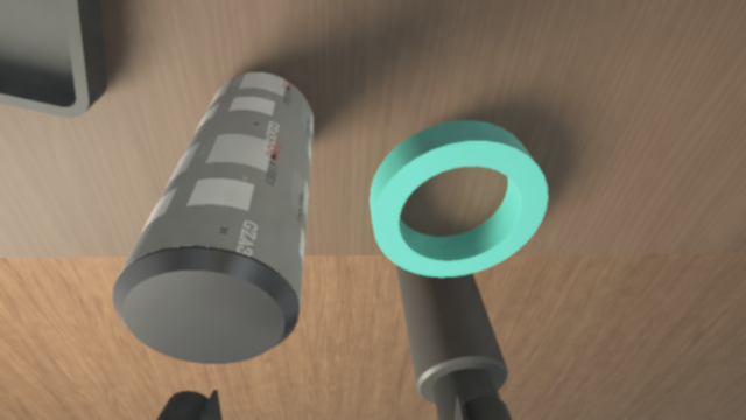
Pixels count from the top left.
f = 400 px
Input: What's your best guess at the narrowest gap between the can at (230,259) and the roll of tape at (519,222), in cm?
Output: 5 centimetres
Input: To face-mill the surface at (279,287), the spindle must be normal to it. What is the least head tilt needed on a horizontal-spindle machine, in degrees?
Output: 44°
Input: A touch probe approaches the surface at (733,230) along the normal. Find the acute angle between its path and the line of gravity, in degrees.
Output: 0°
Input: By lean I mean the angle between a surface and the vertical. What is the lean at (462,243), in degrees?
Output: 0°
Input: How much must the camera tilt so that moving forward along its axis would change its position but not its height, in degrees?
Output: 51°
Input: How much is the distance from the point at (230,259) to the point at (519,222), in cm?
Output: 20 centimetres
